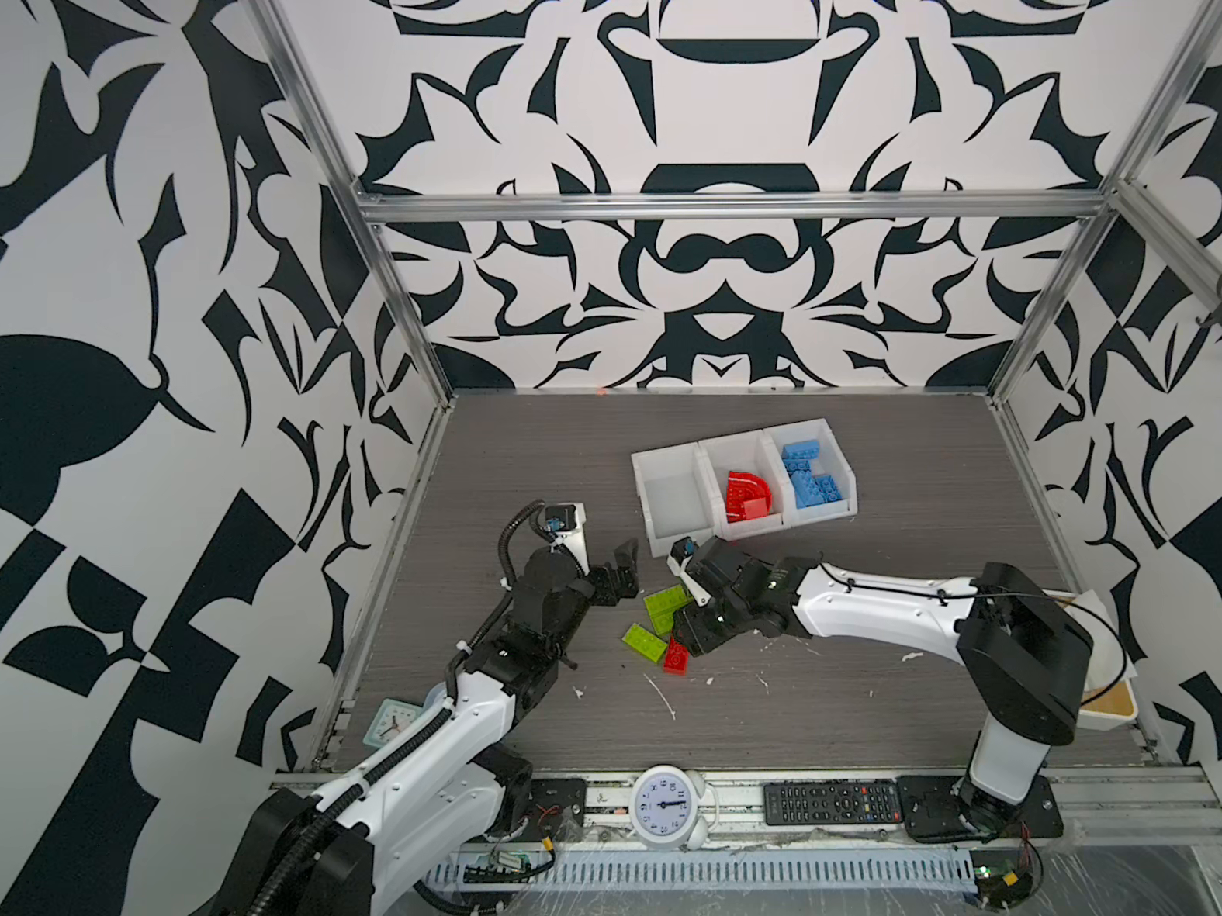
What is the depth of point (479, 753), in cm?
55.9
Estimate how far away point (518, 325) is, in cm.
114.9
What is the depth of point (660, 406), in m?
1.248
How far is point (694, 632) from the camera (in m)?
0.765
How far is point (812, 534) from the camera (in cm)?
101.9
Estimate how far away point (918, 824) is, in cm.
74.2
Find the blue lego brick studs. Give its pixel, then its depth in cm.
(794, 456), 110.4 cm
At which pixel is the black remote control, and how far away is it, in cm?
(793, 802), 74.7 cm
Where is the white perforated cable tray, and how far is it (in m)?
(882, 864), 0.723 m
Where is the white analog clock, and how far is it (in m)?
(663, 808), 0.733 m
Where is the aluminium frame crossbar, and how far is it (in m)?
(353, 207), 0.937 m
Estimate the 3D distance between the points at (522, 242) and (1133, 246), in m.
0.972
